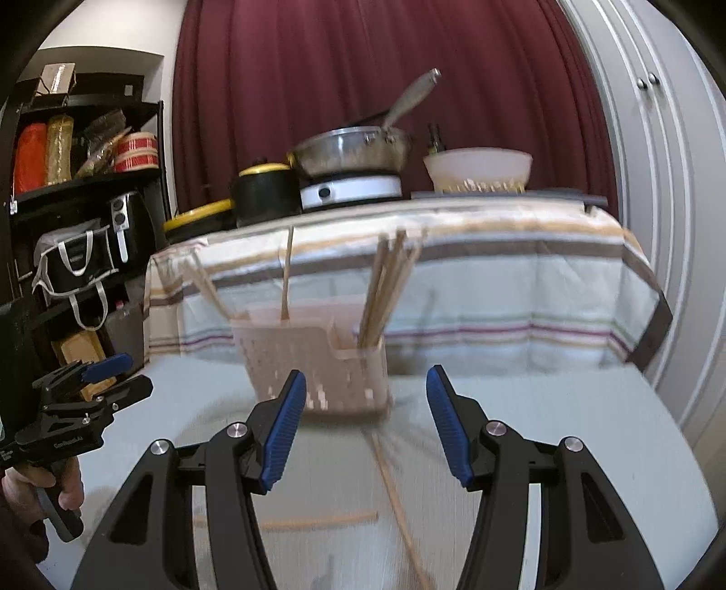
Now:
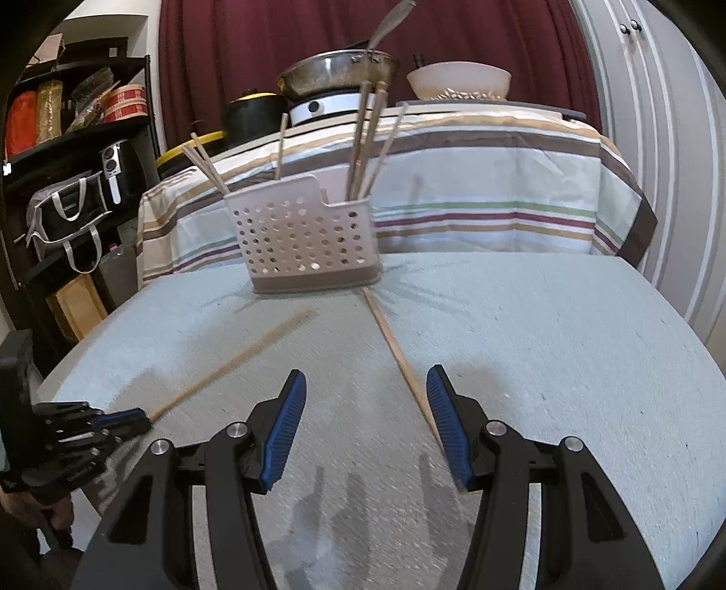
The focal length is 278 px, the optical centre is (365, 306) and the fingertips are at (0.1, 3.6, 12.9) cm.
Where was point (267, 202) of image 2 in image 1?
[273, 340]
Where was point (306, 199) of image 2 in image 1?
[314, 346]
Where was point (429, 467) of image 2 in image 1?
out of view
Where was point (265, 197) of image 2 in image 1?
[271, 335]
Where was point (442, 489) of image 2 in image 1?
out of view
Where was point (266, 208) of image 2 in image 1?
[272, 345]
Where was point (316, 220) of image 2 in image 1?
[325, 365]
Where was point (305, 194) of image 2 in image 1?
[313, 341]
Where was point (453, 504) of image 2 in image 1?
out of view
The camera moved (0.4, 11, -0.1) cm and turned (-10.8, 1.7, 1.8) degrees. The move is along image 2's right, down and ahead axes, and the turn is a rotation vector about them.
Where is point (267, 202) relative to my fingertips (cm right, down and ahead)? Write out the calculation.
In image 1: (273, 340)
Lens distortion: too large to triangulate
Depth ≈ 30.5 cm
Right of the camera ≈ -11.9 cm
Down from the camera ≈ -12.6 cm
Offset = (right, down, depth) - fingertips = (-11.9, -12.6, 30.5) - (0.1, 3.6, 12.9) = (-12.0, -16.2, 17.6) cm
Would the fingertips close on that exact spot? no
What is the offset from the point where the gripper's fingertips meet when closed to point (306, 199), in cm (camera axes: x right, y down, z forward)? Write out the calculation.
In image 1: (314, 346)
Lens distortion: too large to triangulate
Depth ≈ 29.8 cm
Right of the camera ≈ -6.8 cm
Down from the camera ≈ -12.2 cm
Offset = (right, down, depth) - fingertips = (-6.8, -12.2, 29.8) - (0.1, 3.6, 12.9) = (-6.9, -15.8, 16.9) cm
Would the fingertips close on that exact spot? no
